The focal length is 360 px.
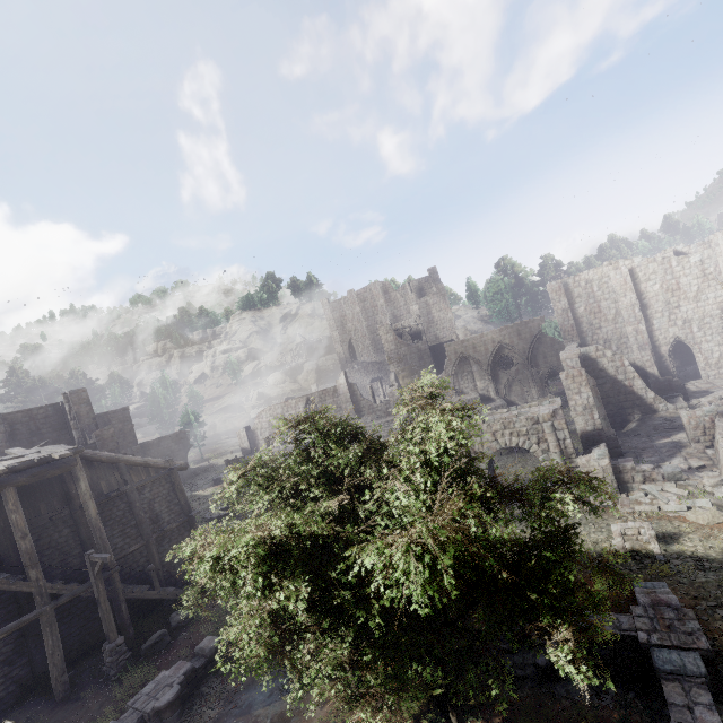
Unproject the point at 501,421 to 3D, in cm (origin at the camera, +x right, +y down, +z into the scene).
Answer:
(750, 325, 1942)

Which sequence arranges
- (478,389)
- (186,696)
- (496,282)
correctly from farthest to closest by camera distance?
(496,282), (478,389), (186,696)

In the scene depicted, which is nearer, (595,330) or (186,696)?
(186,696)

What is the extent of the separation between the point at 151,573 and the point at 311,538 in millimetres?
15228

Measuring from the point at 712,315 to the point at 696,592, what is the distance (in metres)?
28.3

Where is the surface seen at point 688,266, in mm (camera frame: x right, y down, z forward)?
(26943, -7864, 29781)

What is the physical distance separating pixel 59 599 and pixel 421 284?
64.1m

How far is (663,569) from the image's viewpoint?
12.0 m

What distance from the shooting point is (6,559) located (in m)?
14.6

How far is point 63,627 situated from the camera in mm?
15445

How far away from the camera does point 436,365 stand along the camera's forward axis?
55812mm

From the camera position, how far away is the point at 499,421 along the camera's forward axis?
19453 mm

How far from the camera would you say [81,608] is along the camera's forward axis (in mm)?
16094

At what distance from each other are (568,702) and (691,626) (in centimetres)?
341

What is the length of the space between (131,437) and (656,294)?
54442 mm

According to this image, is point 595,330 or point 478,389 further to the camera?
point 478,389

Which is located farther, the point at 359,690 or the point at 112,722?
the point at 112,722

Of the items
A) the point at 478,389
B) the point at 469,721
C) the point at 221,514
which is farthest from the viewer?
the point at 478,389

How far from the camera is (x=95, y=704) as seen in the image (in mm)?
12734

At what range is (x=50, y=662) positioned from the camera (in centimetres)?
1332

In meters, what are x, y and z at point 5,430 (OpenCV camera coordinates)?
(-30.27, 5.90, 30.70)

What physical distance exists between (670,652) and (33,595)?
20.1 m

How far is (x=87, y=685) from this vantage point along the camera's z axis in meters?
13.8
